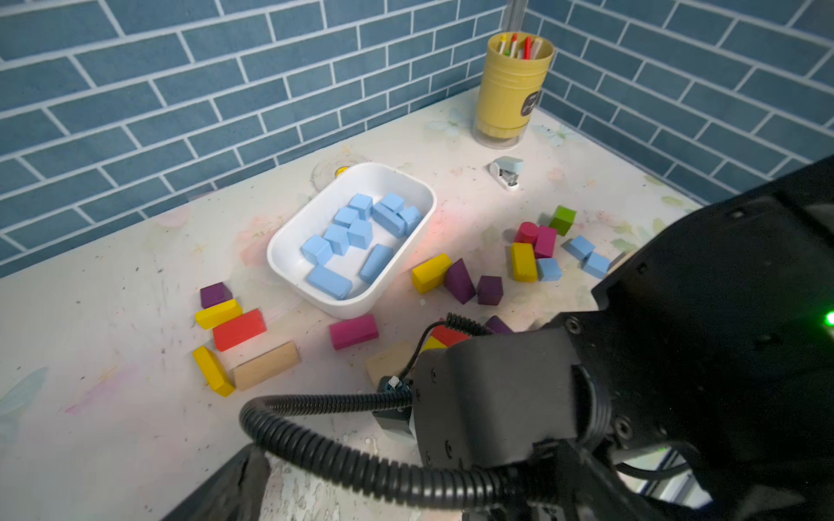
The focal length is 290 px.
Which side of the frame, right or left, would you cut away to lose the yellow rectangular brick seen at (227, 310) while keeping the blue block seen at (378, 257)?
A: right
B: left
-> B: left
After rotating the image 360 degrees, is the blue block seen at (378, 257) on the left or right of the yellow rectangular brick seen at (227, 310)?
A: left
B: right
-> B: right
